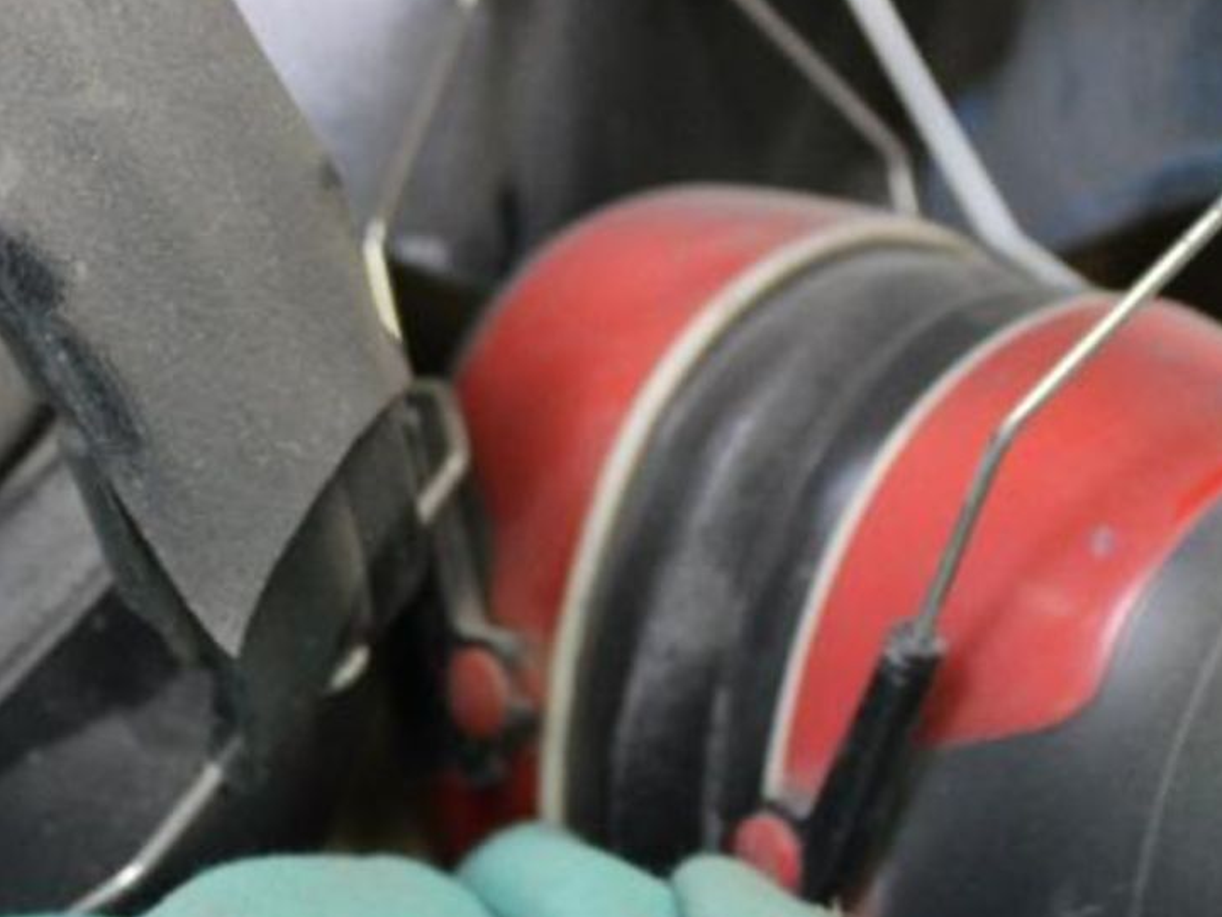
- lens-to-ear muff cushion located at (749, 527) distance: 20.8 inches
